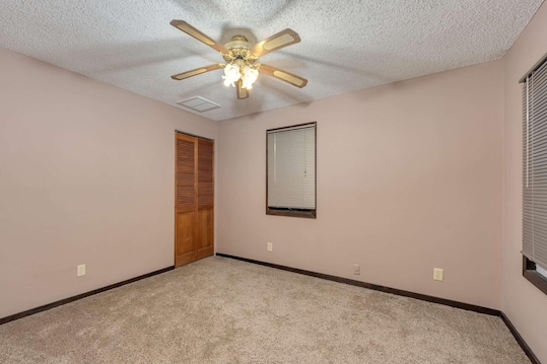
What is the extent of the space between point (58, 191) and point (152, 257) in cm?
147

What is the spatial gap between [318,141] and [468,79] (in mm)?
1736

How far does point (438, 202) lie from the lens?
2.73m

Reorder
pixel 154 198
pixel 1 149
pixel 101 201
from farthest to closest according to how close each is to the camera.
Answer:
pixel 154 198 → pixel 101 201 → pixel 1 149

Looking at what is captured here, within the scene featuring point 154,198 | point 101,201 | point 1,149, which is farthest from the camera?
point 154,198

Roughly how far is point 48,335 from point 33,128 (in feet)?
6.27

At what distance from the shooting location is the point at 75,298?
8.73ft

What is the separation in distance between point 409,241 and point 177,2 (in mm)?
3191

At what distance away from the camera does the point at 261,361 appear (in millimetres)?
1791

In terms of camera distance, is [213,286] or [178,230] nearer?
[213,286]

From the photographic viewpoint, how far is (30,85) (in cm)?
235

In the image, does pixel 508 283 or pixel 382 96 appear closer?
pixel 508 283

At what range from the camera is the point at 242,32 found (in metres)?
1.96

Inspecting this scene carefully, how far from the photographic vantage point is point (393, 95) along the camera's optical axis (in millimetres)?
2985

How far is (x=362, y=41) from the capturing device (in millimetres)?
2116

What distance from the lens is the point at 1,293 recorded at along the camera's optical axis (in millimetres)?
2173

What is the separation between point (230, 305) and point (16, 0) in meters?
3.02

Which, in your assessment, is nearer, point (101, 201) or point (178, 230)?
point (101, 201)

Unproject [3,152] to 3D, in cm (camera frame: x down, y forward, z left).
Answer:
(-27, 219, 247)

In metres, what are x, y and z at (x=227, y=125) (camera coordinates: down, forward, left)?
(-1.04, 4.46, 0.84)

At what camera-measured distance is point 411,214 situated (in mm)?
2880

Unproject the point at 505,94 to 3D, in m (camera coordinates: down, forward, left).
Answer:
(-0.83, 2.37, -2.20)

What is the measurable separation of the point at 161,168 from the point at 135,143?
1.71ft
